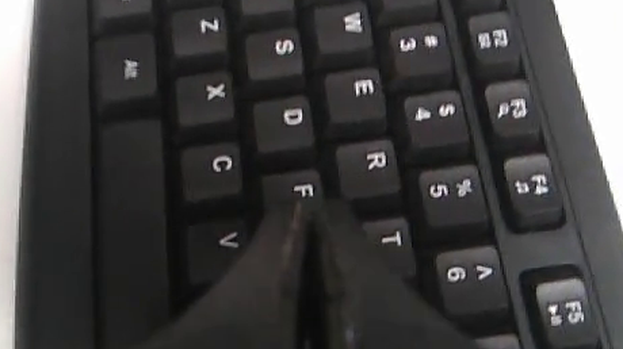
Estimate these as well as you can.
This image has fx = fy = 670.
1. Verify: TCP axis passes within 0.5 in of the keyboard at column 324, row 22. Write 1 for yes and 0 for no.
0
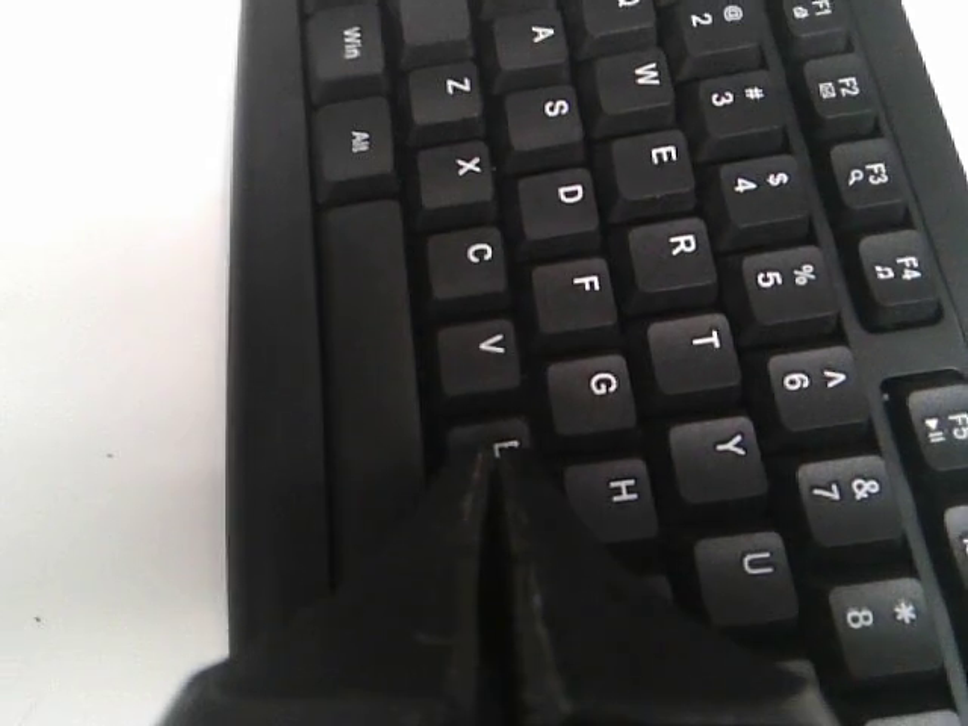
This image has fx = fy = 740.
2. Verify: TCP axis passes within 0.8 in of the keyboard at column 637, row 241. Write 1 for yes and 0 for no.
0
